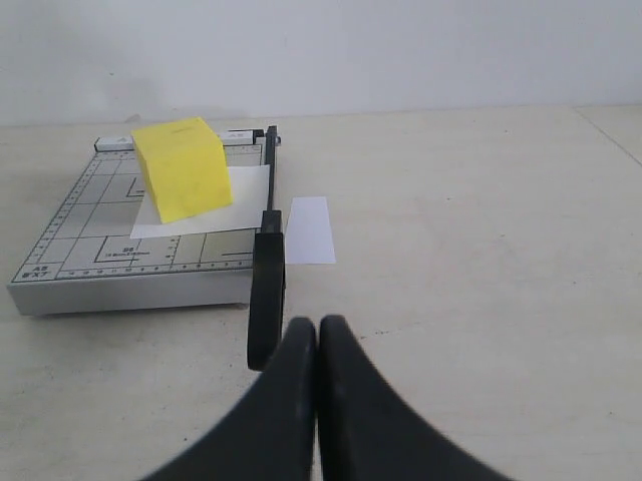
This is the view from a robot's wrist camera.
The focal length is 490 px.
### I'd like the distance from the camera to the spot at pixel (520, 115). Use inches. Leave out the unit.
25.7

### Tell me the distance from the viewpoint to the spot at pixel (228, 124). Use inches. Leave out the unit.
26.0

### Is the spot at pixel (173, 431) set back farther from the camera than the spot at pixel (133, 319)?
no

### i need the depth for the spot at pixel (458, 99)
Use inches. Leave out the unit.
26.1

### Camera distance of the spot at pixel (394, 351), in inches? Leave out the unit.
13.5

### depth from camera for the spot at pixel (353, 307)
Use inches. Leave out the unit.
14.9

